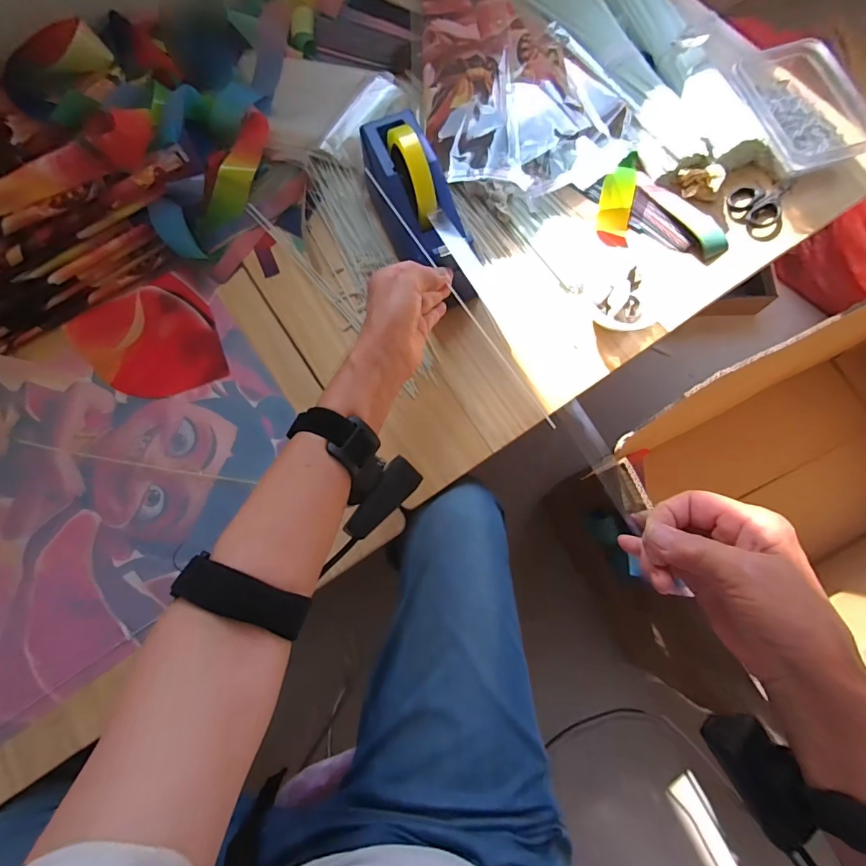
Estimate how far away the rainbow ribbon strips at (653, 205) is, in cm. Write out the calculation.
Endpoints: (605, 176), (708, 263)
Actual size ≈ 16.8 cm
Size in the image = √((708 − 605)² + (263 − 176)²) = 135 px
Focal length ≈ 430 px
Depth = focal length × actual size ÷ size in the image = 430 × 16.8 ÷ 135 = 53.5 cm
